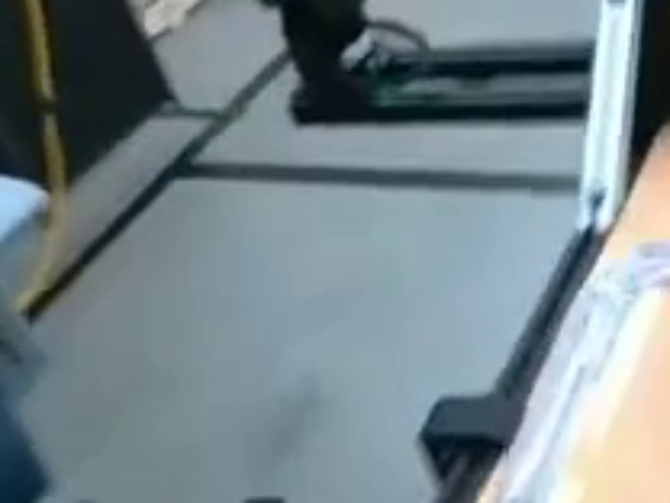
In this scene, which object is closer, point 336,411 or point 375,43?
point 375,43

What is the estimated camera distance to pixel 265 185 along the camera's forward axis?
250.8cm

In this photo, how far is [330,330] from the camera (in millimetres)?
1977

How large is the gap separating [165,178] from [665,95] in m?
2.163

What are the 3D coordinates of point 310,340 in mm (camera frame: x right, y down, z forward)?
(-43, 171, 1969)

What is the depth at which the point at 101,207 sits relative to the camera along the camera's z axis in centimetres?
268.1

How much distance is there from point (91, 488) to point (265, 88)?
1425 millimetres

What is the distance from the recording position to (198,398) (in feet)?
6.395

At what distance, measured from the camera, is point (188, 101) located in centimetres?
304.1

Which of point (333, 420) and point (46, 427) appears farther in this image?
point (46, 427)

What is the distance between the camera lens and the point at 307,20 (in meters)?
0.745

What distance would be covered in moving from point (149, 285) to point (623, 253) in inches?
73.03

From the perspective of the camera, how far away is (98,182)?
280.5cm

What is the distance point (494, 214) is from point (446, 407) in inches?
64.27

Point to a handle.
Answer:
[613, 446]

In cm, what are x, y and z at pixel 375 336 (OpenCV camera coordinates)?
(7.7, 16.1, 191.6)

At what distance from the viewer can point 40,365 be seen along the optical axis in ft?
4.584

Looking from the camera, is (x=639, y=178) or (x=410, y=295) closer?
(x=639, y=178)
